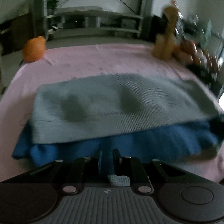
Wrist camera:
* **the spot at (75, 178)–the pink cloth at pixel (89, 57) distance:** 44.2 centimetres.
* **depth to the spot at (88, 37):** 193.7 centimetres.
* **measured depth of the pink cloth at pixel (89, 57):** 43.1 centimetres.
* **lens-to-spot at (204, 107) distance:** 25.7 centimetres.
